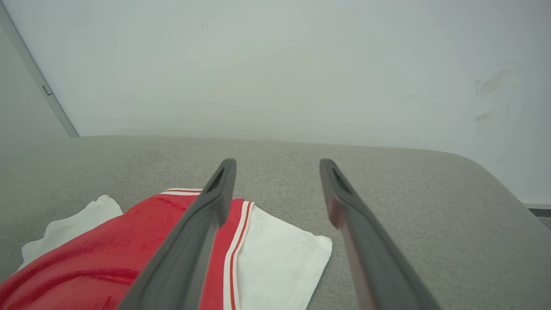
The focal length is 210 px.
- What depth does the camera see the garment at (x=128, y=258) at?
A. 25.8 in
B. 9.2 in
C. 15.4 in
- B
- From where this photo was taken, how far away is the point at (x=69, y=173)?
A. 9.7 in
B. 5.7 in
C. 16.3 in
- C
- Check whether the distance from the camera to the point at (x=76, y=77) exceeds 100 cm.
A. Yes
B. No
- B
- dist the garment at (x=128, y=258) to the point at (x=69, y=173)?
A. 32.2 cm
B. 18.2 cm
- A
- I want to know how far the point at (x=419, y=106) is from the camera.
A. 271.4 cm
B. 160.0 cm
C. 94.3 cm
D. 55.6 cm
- D
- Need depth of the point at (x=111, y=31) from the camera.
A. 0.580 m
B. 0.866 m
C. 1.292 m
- A
